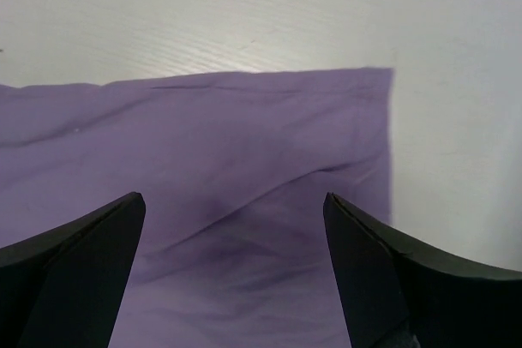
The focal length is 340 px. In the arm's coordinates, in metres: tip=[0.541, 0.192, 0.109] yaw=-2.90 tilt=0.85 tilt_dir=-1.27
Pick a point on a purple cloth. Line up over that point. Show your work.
Purple cloth: pixel (233, 157)
Where the gripper would land: (247, 182)
Gap right in the picture ≈ -0.010 m
Gap up in the picture ≈ 0.018 m
Picture right, in the arm's axes = (cos(yaw), sin(yaw)) = (cos(-2.90), sin(-2.90)) = (-0.971, -0.239)
Picture up, in the arm's axes = (-sin(yaw), cos(yaw)) = (0.239, -0.971)
Move = gap right · picture right + gap up · picture up = -0.010 · (-0.971, -0.239) + 0.018 · (0.239, -0.971) = (0.014, -0.015) m
New position = tip + move = (0.541, 0.192) + (0.014, -0.015) = (0.555, 0.177) m
Distance to move = √(0.014² + (-0.015)²) = 0.021 m
Lined up before the move (within 0.02 m)? 0.021 ≥ 0.02, so no
